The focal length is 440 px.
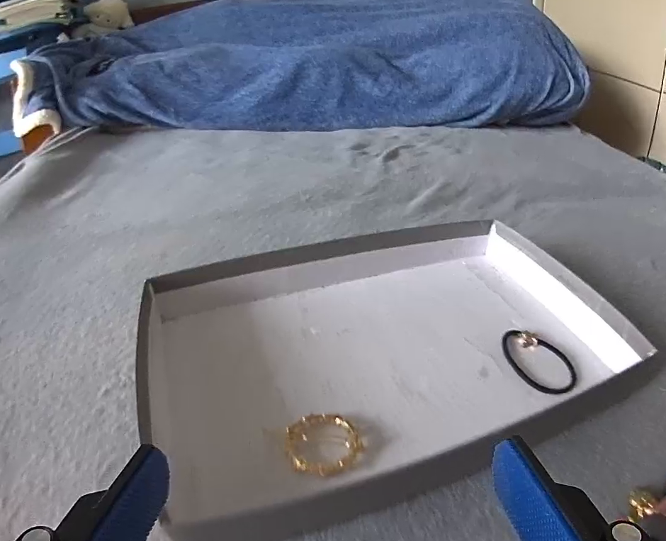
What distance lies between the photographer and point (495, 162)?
66.2 cm

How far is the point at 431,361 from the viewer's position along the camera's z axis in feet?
0.861

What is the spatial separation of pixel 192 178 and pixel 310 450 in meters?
0.463

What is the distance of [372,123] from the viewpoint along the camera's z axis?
91.1 cm

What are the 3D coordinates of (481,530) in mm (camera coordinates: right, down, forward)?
(69, 116, 165)

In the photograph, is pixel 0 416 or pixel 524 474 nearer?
pixel 524 474

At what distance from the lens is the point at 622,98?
1.321m

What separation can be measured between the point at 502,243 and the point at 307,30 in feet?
2.935

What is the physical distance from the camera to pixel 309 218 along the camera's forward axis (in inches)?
17.76

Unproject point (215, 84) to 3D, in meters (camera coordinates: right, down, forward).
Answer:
(-0.253, -0.411, 0.869)

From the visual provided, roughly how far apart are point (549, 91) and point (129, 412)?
1.045 metres

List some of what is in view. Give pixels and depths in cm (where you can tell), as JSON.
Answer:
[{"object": "grey bedspread", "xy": [49, 321], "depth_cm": 29.4}, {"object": "shallow grey tray", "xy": [238, 486], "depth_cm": 18.5}, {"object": "gold chain bracelet", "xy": [325, 443]}]

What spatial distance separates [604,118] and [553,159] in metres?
1.067

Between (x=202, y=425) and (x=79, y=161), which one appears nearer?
(x=202, y=425)

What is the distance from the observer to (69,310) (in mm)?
309

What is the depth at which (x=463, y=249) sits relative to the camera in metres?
0.364

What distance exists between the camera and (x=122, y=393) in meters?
0.237

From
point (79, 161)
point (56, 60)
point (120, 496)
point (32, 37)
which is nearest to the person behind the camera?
point (120, 496)
